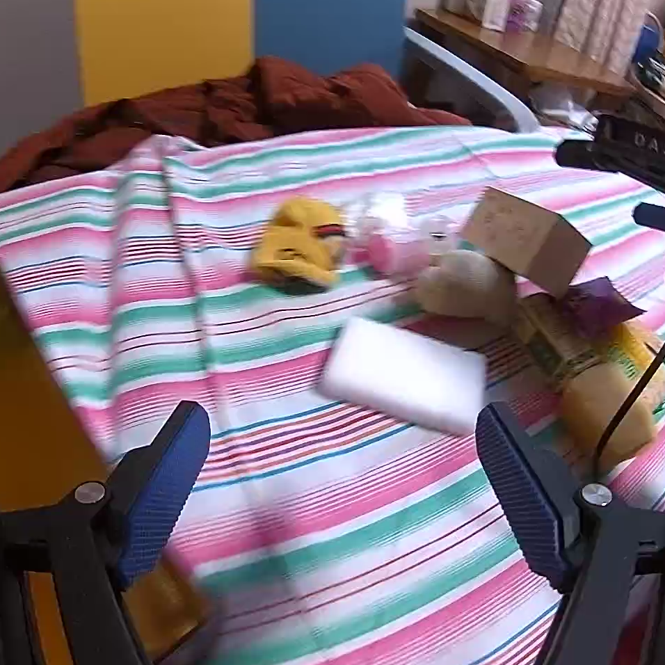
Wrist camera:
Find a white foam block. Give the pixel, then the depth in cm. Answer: 407,377, 25.5 centimeters
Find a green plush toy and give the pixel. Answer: no green plush toy in this image
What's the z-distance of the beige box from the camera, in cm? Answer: about 28.6 centimeters
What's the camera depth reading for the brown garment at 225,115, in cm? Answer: about 69.0 centimeters
